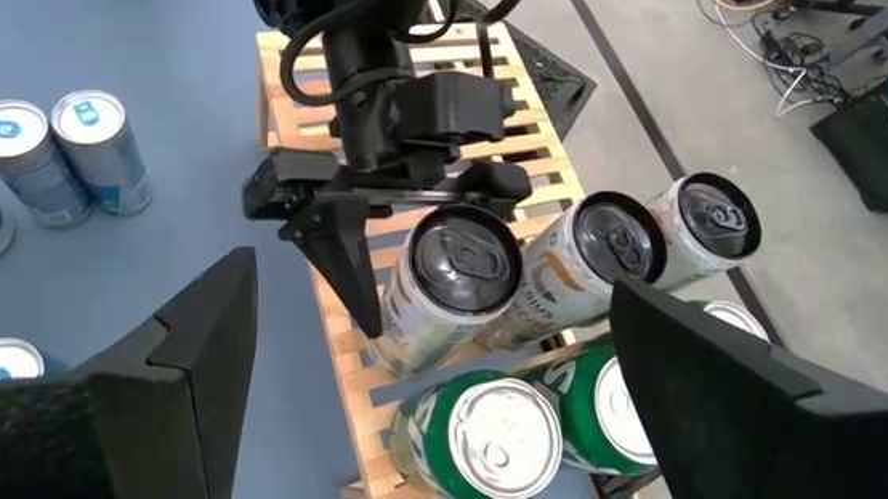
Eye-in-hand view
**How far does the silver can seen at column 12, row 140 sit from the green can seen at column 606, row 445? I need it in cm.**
~45.4 cm.

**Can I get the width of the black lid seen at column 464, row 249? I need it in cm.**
~5.4 cm.

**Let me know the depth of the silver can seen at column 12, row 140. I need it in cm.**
~38.8 cm.

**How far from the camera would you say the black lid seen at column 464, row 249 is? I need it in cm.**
~25.4 cm.

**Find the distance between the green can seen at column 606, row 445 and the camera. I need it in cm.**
~25.2 cm.

